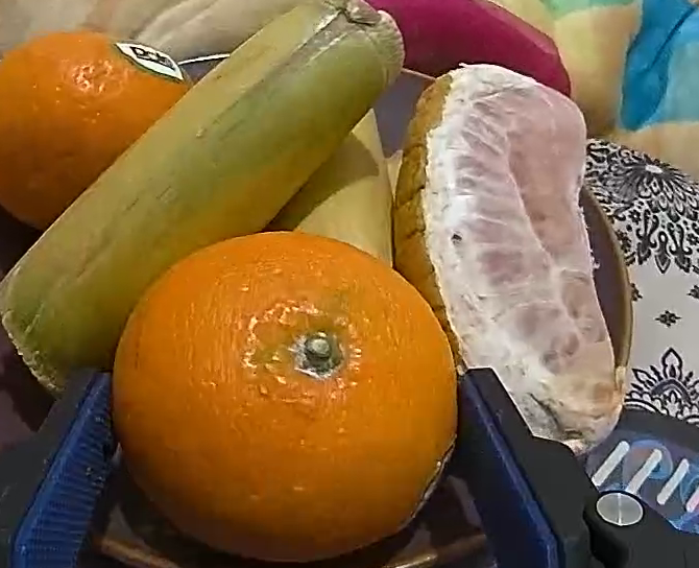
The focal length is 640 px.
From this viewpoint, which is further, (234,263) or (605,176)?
(605,176)

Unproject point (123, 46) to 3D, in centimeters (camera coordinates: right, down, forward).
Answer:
(-5.9, -6.3, 15.6)

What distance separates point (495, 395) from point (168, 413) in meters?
0.054

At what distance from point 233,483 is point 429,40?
30.5cm

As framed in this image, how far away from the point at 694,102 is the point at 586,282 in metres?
0.319

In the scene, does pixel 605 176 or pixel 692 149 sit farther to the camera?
pixel 692 149

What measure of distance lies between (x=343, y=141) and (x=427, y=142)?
23 mm

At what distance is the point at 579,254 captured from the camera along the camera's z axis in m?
0.149

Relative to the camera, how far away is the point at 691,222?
0.206 metres

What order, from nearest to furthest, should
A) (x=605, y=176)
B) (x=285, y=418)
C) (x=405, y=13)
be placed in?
1. (x=285, y=418)
2. (x=605, y=176)
3. (x=405, y=13)

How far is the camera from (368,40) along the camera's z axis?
140mm

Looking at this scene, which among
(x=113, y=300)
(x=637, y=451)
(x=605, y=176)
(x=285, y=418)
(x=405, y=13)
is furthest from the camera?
(x=405, y=13)

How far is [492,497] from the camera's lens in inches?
3.75

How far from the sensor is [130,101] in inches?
5.81

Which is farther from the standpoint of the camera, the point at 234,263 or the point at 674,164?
the point at 674,164

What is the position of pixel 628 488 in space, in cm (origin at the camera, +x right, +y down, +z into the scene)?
(7.0, 5.1, 14.4)

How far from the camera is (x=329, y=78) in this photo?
13.6 cm

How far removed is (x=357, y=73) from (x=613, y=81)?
1.014ft

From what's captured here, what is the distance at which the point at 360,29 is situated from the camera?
0.457 feet

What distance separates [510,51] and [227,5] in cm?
18.1

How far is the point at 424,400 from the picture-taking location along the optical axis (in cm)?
10.5

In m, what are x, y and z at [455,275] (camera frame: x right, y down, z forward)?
(0.022, -0.002, 0.133)

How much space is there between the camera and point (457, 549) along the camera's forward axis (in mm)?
117
